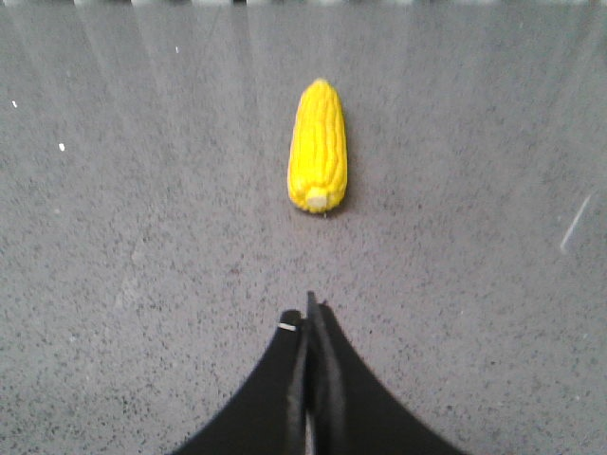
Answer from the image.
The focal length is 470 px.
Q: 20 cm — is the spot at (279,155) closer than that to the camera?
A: No.
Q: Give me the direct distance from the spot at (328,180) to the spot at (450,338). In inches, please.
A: 5.8 in.
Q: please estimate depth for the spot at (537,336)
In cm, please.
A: 32.2 cm.
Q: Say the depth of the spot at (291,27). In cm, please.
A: 63.6 cm.
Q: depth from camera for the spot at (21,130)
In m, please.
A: 0.485 m.
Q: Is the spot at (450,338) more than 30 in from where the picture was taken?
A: No.
